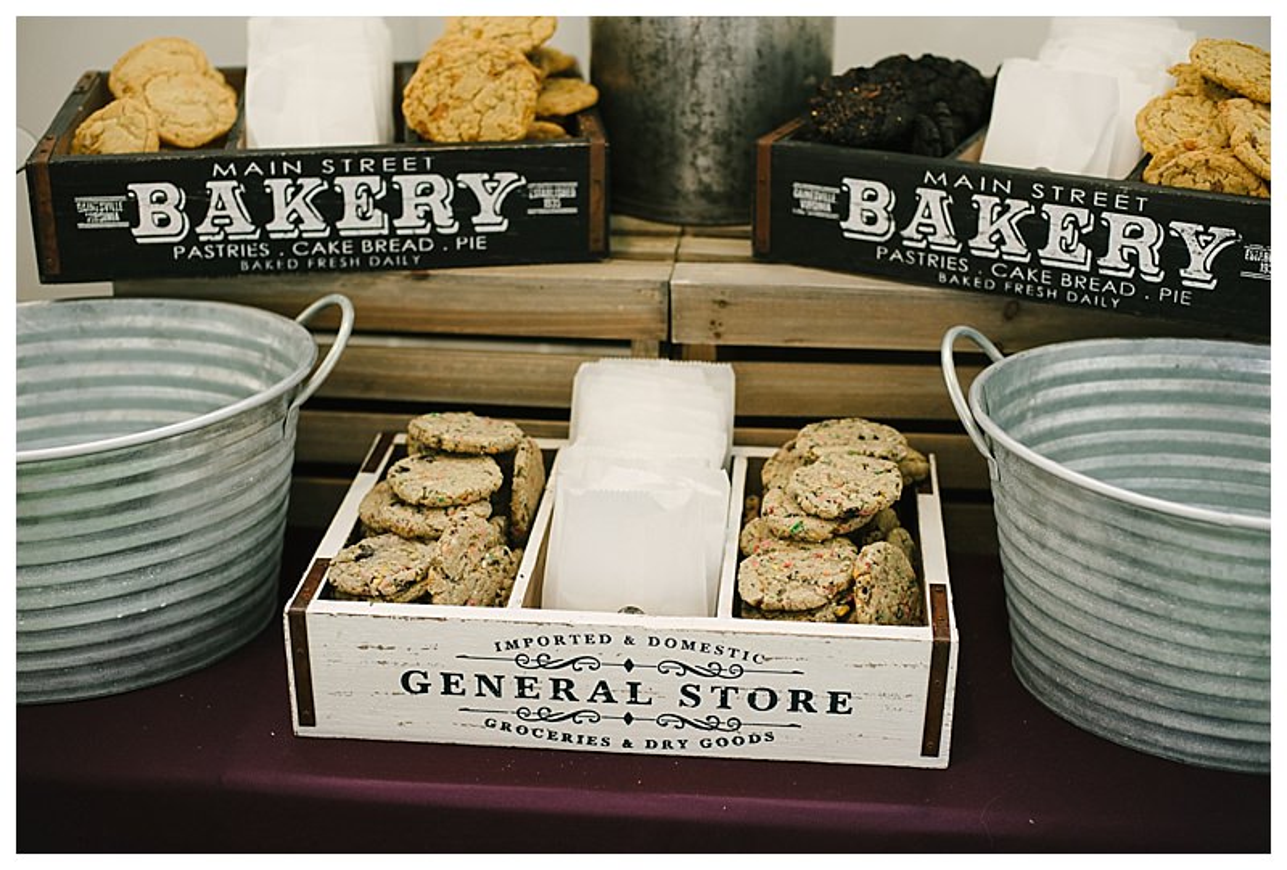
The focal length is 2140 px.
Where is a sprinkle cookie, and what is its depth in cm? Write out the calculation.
Position in the image: (847, 486)
Opposite edges: (787, 489), (901, 483)
Apparent span = sqrt((901 - 787)**2 + (489 - 483)**2) = 114 px
Actual span ~ 7.0 cm
Depth = focal length * actual span / apparent span = 2140 * 7.0 / 114 = 131.4 cm
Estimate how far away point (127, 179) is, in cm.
143.3
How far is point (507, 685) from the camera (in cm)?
124.0
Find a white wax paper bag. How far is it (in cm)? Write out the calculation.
Position in the image: (634, 534)
Opposite edges: (550, 526), (723, 544)
Apparent span = sqrt((723 - 550)**2 + (544 - 526)**2) = 174 px
Actual span ~ 10.4 cm
Depth = focal length * actual span / apparent span = 2140 * 10.4 / 174 = 127.9 cm
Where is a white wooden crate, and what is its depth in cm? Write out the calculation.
Position in the image: (628, 661)
Opposite edges: (290, 652), (951, 676)
Apparent span = sqrt((951 - 290)**2 + (676 - 652)**2) = 661 px
Actual span ~ 38.2 cm
Depth = focal length * actual span / apparent span = 2140 * 38.2 / 661 = 123.7 cm
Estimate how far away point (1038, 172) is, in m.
1.40
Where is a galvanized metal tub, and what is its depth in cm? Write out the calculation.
Position in the image: (1134, 536)
Opposite edges: (1083, 343), (1196, 764)
Apparent span = sqrt((1196 - 1083)**2 + (764 - 343)**2) = 436 px
Actual span ~ 25.5 cm
Depth = focal length * actual span / apparent span = 2140 * 25.5 / 436 = 125.2 cm
